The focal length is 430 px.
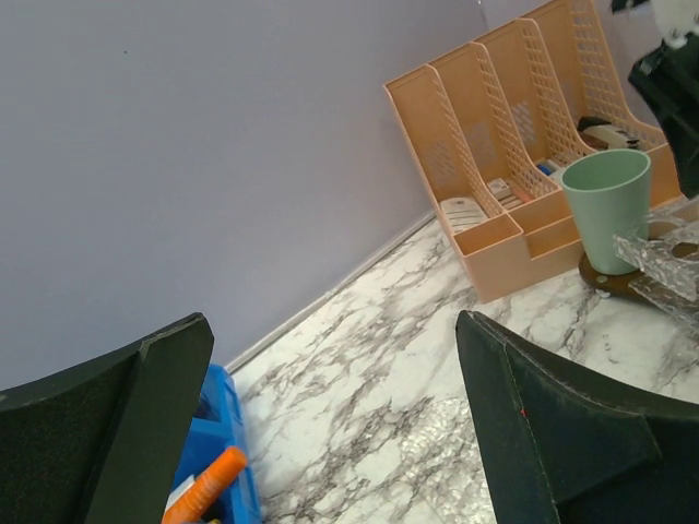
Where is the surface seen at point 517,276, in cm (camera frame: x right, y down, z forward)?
(22.4, 1.2, 58.4)

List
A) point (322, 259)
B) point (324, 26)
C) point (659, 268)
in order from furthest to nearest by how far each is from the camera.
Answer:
point (322, 259)
point (324, 26)
point (659, 268)

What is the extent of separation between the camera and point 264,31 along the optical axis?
0.652 m

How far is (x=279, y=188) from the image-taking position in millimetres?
734

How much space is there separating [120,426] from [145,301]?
0.655m

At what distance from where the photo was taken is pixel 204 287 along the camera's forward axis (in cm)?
72.1

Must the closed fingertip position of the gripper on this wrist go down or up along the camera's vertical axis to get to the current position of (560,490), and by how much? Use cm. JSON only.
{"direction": "down", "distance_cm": 2.2}

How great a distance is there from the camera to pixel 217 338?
0.758 metres

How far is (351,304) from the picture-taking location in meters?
0.755

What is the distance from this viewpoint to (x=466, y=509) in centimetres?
39.9

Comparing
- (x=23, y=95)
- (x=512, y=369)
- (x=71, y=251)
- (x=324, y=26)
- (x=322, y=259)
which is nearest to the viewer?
(x=512, y=369)

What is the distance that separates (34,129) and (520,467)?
0.682m

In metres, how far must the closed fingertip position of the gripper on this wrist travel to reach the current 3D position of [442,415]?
0.391

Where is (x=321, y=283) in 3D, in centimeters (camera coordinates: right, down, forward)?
(-6.1, 3.0, 82.8)

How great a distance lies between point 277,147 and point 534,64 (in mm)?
450

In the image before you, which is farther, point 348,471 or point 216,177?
point 216,177

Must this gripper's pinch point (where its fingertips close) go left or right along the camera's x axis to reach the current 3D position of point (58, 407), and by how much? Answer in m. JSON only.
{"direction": "left", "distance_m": 0.043}

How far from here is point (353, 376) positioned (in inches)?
24.05

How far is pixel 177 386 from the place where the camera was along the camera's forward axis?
0.395ft

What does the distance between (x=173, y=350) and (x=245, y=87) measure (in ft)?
2.083

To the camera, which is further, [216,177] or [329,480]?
[216,177]

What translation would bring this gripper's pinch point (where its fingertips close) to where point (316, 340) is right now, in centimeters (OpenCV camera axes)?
(-5.5, 10.2, 57.0)

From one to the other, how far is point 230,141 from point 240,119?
3.8 cm

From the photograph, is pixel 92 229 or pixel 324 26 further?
pixel 324 26

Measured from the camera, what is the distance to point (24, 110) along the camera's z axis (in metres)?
0.542

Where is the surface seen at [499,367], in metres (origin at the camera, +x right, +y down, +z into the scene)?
(0.037, 0.025, 0.109)

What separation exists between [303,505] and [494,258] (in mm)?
382
